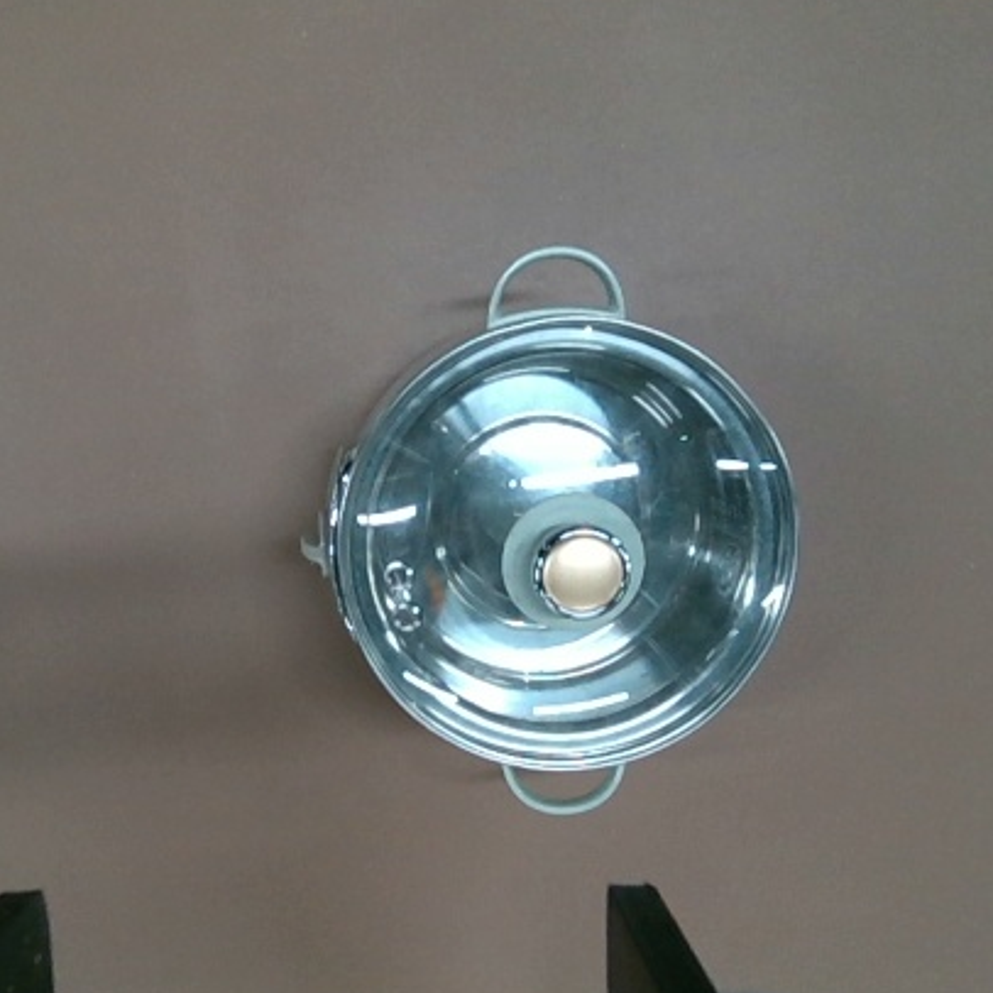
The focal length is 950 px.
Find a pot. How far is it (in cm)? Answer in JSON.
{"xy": [563, 568], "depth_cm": 45.4}
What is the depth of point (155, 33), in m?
0.576
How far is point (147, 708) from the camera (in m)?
0.653
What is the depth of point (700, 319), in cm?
59.9
